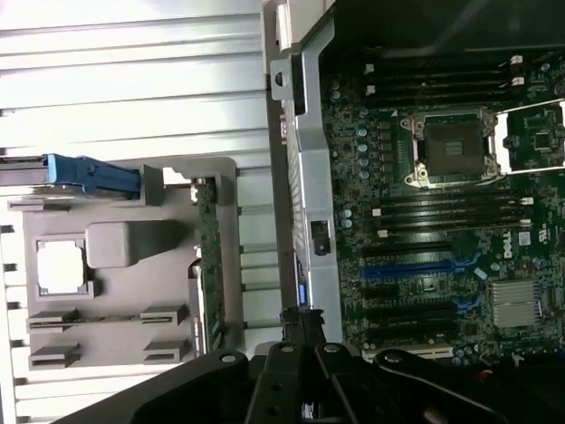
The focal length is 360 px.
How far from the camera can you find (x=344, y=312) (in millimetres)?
350

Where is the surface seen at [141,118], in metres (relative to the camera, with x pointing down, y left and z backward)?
(-0.097, 0.145, -0.368)

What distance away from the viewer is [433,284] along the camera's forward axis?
13.85 inches

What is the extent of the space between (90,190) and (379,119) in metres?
0.263

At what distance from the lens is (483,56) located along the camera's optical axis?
1.146 feet

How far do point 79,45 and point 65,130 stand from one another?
8.9cm

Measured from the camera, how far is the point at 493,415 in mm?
75

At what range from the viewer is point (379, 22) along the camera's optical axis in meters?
0.287

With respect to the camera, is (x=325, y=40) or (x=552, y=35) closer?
(x=325, y=40)

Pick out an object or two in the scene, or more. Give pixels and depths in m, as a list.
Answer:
- gpu (204, 259): 0.288 m
- blue caddy (89, 171): 0.235 m
- open socket (452, 146): 0.350 m

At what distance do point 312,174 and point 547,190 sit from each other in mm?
293

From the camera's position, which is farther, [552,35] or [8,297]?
[8,297]

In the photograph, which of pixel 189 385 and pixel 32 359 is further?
pixel 32 359

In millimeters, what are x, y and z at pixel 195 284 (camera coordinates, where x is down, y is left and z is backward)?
(59, 71, -287)

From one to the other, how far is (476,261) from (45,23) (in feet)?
1.651

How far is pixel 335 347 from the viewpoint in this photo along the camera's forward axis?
0.113 metres

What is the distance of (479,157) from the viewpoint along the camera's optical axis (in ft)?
1.149

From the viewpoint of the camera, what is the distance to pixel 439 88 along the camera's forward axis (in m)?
0.350
